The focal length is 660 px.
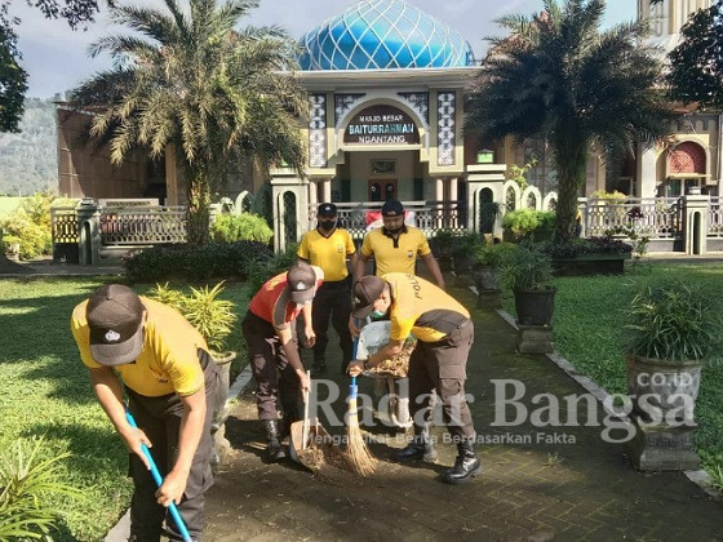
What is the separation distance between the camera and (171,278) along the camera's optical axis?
50.1 ft

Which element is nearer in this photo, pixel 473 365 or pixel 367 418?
pixel 367 418

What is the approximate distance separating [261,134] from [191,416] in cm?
1267

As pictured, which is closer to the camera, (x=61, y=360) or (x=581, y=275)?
(x=61, y=360)

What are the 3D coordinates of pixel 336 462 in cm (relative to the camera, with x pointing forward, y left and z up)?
(468, 18, -137)

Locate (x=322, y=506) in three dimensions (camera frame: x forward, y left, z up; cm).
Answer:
(407, 24, -146)

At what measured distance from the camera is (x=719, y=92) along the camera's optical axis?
11.0 m

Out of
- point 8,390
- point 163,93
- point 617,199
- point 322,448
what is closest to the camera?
point 322,448

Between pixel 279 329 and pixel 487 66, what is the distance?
13.9 meters

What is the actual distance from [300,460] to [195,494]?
1.56 metres

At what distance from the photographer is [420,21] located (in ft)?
82.8

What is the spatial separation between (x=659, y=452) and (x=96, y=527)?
142 inches

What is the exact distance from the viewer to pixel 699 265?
1663cm

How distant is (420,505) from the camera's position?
4.07 meters

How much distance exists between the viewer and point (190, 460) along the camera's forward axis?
2.91 metres

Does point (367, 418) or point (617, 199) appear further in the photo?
point (617, 199)

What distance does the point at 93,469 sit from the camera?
4559 millimetres

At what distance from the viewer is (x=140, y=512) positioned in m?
3.24

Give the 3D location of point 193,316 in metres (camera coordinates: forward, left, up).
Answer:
(5.93, 1.52, -0.41)

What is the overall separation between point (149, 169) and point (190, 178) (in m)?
15.6

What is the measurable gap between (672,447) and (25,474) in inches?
155

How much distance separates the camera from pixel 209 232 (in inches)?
703

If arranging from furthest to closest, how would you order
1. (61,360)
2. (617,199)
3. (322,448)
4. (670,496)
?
(617,199)
(61,360)
(322,448)
(670,496)
